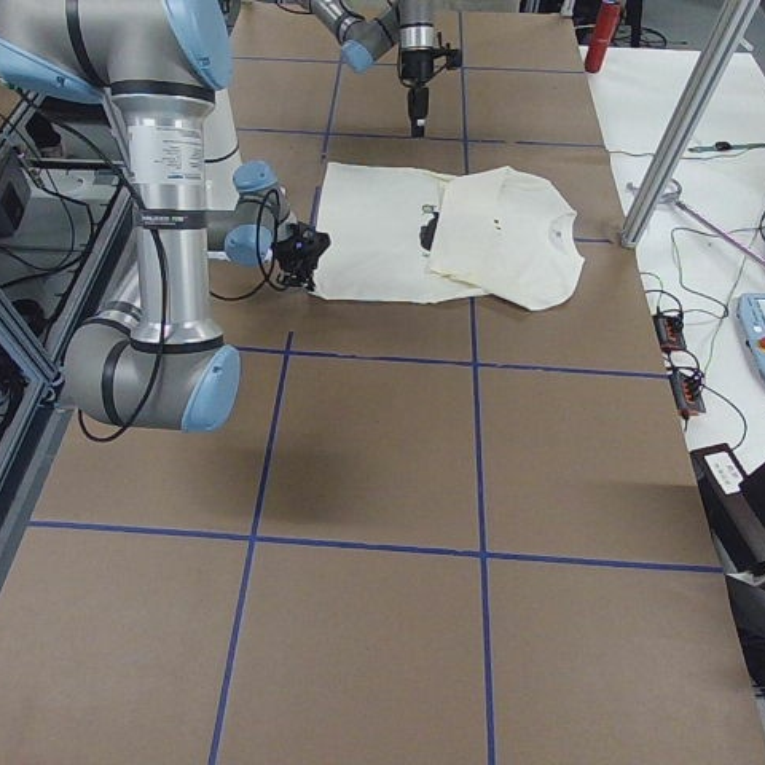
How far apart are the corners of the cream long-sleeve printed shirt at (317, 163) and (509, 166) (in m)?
0.519
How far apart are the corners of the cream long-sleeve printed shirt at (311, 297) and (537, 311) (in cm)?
51.2
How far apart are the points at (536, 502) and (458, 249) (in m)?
0.662
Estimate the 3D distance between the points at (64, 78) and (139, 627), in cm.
78.6
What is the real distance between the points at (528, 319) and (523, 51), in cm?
119.6
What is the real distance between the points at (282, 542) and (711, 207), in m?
1.534
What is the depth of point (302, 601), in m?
0.961
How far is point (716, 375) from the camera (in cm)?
135.3
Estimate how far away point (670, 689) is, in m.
0.889
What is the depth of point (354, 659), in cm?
91.3
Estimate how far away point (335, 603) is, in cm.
96.0
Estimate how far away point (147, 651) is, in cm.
91.9
